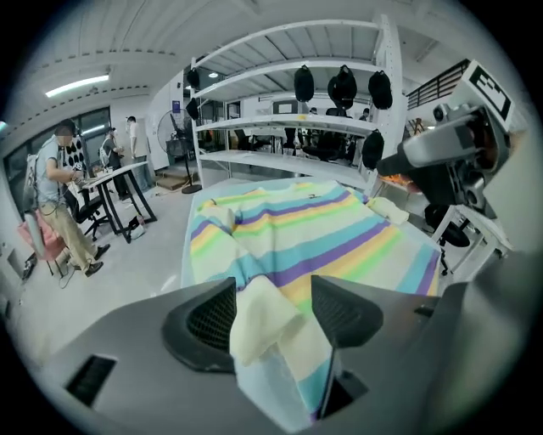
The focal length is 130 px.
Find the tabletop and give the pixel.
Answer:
[185,234]

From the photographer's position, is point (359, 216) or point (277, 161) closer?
point (359, 216)

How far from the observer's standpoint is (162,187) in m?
2.36

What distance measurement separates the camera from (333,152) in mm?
1454

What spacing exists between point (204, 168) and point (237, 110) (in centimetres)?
527.5

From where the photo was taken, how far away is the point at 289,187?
1.623 ft

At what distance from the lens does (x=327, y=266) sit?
7.70 inches

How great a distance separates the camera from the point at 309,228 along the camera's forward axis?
0.931 ft

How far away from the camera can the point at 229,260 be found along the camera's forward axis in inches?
6.64

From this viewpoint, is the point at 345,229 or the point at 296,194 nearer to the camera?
the point at 345,229

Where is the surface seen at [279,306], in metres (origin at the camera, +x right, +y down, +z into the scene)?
(0.009, 0.103, 0.127)

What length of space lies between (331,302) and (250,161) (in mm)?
1276

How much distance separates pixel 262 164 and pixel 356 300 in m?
1.21

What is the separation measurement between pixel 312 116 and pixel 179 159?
4.51 meters

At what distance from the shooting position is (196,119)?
1.20 meters

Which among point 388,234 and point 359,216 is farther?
point 359,216

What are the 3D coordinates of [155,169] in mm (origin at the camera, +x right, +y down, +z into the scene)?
(-3444, -1388, 2901)

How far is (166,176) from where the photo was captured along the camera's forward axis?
269.5 centimetres
